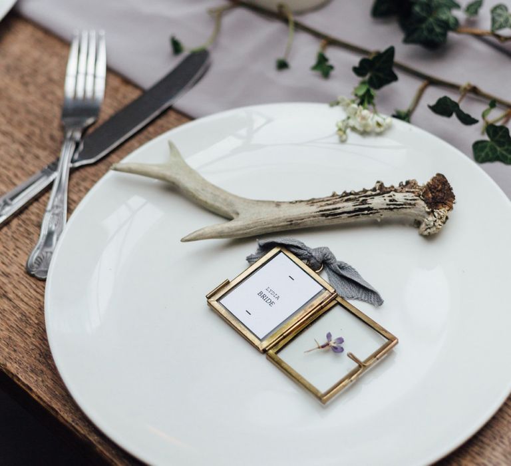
Estimate, in the real 3D scene, the distance from the antler at x=309, y=210 to the spot at pixel x=436, y=15.
It's about 194 mm.
From this vantage point, how far off is the white place card at x=271, y=295?
That's 490 mm.
Any idea how far the white place card at x=271, y=295 is from the gold frame at x=300, y=325?
roughly 24 mm
What is the depth value of the silver fork at x=74, y=128?
Somewhere near 608 mm.
How far is the spot at pixel x=323, y=260 from where the picture was taken?
It's roughly 502 mm from the lens.
